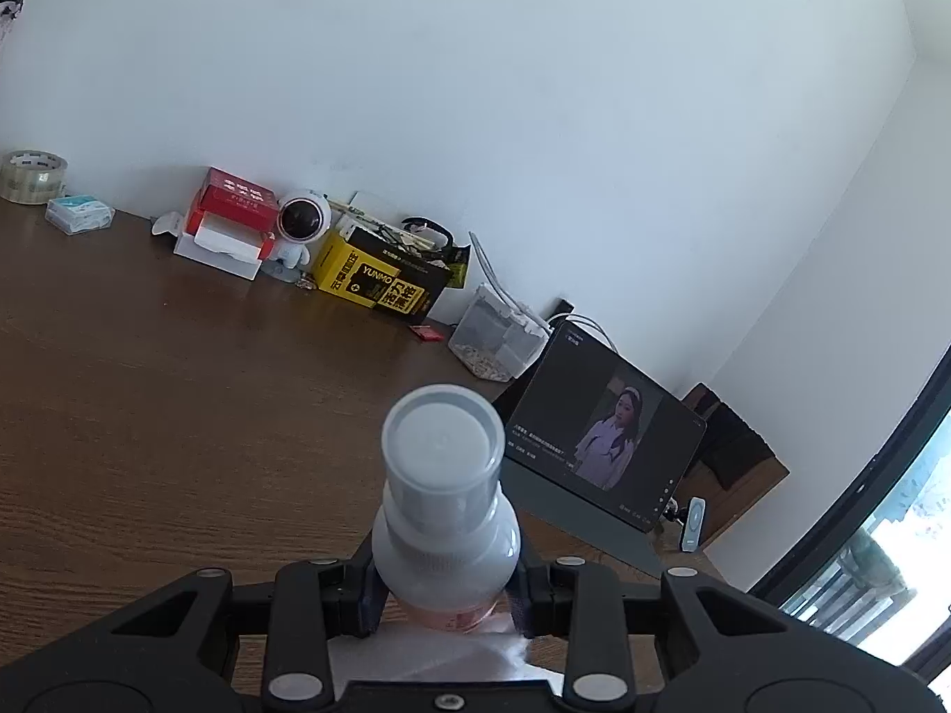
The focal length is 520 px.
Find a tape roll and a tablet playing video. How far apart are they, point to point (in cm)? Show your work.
Tape roll: pixel (32, 176), depth ≈ 42.6 cm
Tablet playing video: pixel (602, 433), depth ≈ 68.2 cm
Difference in the image plane ≈ 77.9 cm
Depth difference = 68.2 - 42.6 = 25.6 cm
Distance = √(difference in the image plane² + depth difference²) = √(77.9² + 25.6²) = 82.0 cm
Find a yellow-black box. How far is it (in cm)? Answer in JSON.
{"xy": [380, 281], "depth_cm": 77.9}
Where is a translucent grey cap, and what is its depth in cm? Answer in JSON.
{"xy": [442, 444], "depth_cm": 8.6}
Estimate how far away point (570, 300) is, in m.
1.070
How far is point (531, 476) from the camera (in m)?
0.658
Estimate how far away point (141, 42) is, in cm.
45.2
